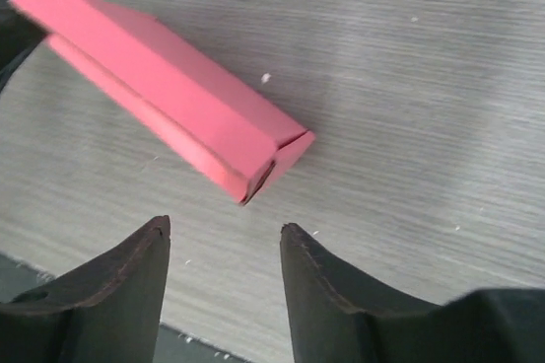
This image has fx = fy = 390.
To be level with the pink-red paper box seen at (215, 121), the gripper must still advance 0.040 m.
Measured left/right from the fingertips, the pink-red paper box seen at (215, 121) sits 0.004 m to the left.
